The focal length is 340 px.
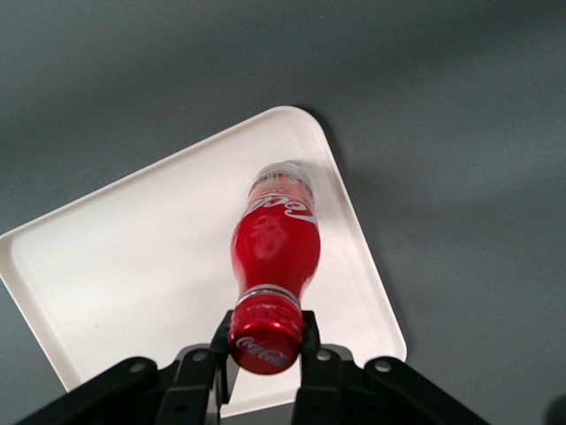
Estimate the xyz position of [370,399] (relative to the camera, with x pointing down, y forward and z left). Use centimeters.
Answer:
(5.3, 9.5, -2.3)

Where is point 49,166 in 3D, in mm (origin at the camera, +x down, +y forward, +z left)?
(-46, 328, 231)

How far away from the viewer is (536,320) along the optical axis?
29.2 cm

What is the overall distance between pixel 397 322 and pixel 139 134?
11.45 inches

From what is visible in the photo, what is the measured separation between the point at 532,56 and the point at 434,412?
0.272 meters

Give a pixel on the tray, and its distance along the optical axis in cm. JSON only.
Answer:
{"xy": [133, 266], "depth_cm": 33.9}

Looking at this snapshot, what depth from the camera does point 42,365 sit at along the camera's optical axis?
391 millimetres

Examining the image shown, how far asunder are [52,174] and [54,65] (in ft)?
0.332

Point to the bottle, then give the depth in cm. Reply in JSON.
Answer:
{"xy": [275, 243], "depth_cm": 16.7}

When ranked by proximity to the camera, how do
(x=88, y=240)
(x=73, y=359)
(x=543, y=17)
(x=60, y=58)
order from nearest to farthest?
(x=543, y=17), (x=60, y=58), (x=88, y=240), (x=73, y=359)

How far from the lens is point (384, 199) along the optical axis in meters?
0.287

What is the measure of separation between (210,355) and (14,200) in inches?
13.65

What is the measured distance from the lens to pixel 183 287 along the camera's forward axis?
0.336 meters

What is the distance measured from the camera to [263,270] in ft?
0.506

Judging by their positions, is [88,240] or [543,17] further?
[88,240]

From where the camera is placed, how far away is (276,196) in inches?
7.98

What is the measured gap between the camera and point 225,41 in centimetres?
27.5

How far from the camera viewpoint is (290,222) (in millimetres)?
179

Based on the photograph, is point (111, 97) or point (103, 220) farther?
point (103, 220)
